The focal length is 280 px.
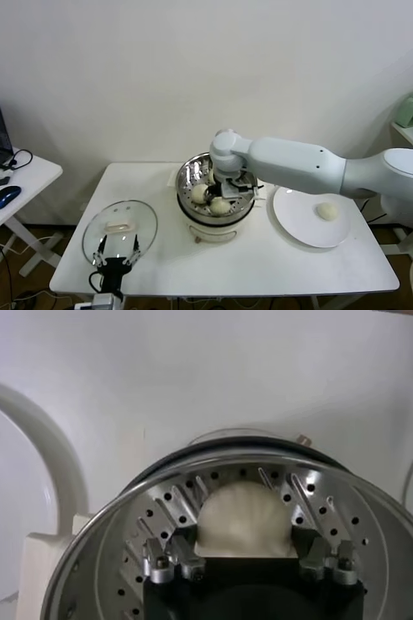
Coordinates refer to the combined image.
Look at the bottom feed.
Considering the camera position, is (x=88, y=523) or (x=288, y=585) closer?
(x=288, y=585)

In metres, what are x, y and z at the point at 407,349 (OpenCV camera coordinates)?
(0.270, -0.155, 0.351)

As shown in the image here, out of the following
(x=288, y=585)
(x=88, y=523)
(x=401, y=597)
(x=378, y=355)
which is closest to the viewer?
(x=288, y=585)

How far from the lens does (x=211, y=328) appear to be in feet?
1.159

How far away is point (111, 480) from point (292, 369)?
0.288m

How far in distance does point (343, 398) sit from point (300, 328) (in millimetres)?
108

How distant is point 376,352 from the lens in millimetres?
353

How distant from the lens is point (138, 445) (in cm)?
38.7

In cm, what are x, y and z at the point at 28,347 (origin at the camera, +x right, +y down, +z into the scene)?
(-22.0, -14.5, 36.6)

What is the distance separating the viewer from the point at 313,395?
366 mm

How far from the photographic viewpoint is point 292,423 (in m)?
0.375

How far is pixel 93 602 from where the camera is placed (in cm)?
26.1

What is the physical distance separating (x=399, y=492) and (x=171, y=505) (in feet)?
1.136

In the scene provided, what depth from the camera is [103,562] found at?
0.845 ft

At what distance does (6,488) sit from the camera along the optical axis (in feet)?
1.314

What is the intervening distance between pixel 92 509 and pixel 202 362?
254 mm

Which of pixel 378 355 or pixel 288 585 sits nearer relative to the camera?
pixel 288 585
